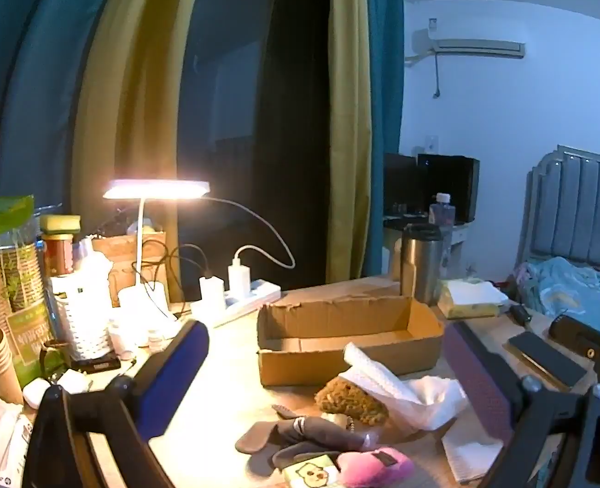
Is the spot at x=367, y=67 more than 200 cm from where the picture was taken? Return a boolean.
false

Say the depth of the spot at x=483, y=238.
186.6 cm

Is it the case that the spot at x=272, y=205 is closer to the camera than the spot at x=395, y=39? Return a boolean.
true

Depth to the spot at x=457, y=157, please.
164.5 cm

Tell me the distance from the viewpoint to the spot at x=216, y=466.
21.3 cm

What is the distance between the camera and the spot at x=270, y=366?
32.2 cm

